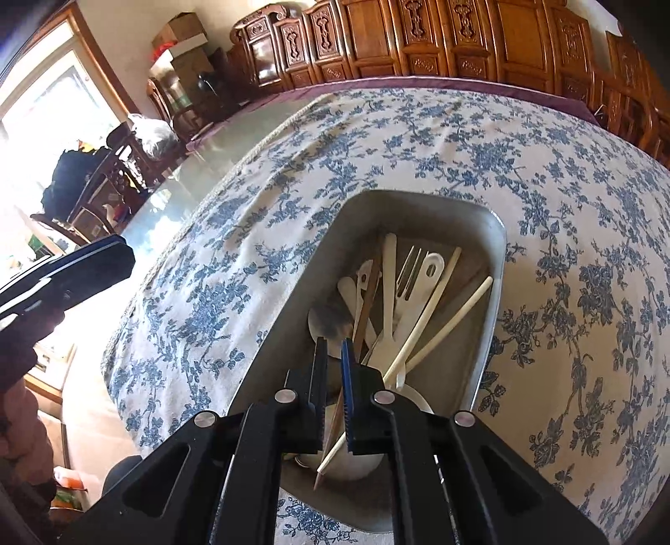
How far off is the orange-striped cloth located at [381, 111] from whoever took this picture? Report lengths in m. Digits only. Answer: not in the image
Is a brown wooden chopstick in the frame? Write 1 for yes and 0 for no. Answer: 1
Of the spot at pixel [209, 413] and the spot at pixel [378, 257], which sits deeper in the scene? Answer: spot at pixel [378, 257]
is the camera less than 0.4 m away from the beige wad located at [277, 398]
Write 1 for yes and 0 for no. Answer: not in this picture
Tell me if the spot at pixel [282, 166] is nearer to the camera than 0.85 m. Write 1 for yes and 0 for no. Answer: 1
